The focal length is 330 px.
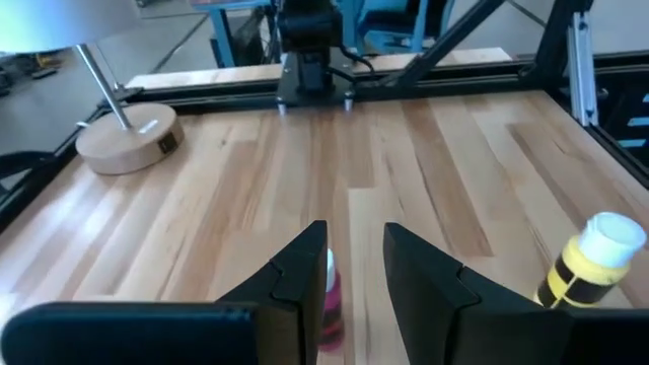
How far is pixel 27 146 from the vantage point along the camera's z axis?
219.4cm

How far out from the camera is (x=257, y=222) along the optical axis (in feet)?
1.177

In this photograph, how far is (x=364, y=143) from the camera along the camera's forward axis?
0.450 metres

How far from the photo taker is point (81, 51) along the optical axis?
392 millimetres

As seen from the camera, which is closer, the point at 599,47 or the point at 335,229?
the point at 335,229

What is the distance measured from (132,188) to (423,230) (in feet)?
1.193

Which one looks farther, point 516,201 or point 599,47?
point 599,47

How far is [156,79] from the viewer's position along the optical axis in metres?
0.664

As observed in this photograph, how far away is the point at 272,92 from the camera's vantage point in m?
0.551

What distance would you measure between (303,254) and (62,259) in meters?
0.386

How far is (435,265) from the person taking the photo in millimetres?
75

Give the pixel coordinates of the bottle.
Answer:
(331,303)

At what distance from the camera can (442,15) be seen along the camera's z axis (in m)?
1.659

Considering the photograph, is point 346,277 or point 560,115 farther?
point 560,115

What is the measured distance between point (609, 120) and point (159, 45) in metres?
3.777

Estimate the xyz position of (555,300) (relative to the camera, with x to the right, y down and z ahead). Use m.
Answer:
(0.166, 0.084, 0.236)

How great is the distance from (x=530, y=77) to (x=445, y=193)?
11.27 inches

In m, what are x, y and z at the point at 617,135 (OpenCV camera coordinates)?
(0.489, -0.084, 0.547)
